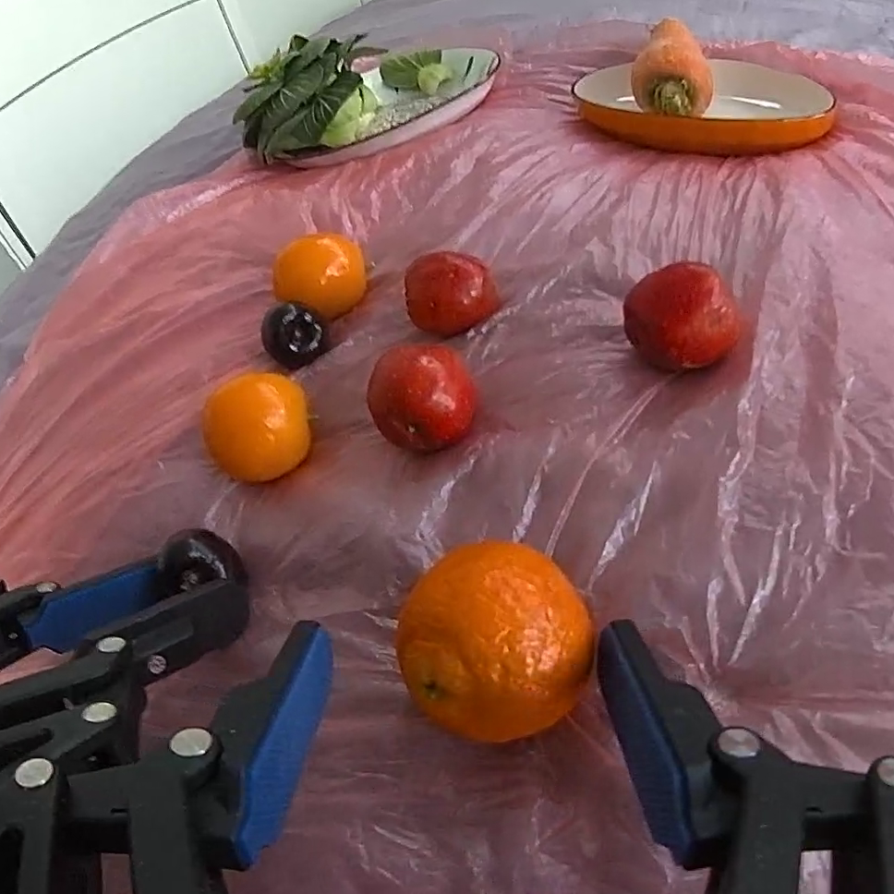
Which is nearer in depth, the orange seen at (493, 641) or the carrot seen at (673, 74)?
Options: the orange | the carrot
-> the orange
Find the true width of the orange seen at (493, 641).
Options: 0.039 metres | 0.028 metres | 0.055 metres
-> 0.039 metres
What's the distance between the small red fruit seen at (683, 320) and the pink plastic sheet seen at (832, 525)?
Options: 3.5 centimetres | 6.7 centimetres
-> 6.7 centimetres
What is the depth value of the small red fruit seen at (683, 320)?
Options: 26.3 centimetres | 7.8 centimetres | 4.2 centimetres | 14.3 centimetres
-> 14.3 centimetres
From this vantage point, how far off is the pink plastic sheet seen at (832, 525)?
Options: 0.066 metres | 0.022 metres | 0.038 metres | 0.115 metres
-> 0.115 metres
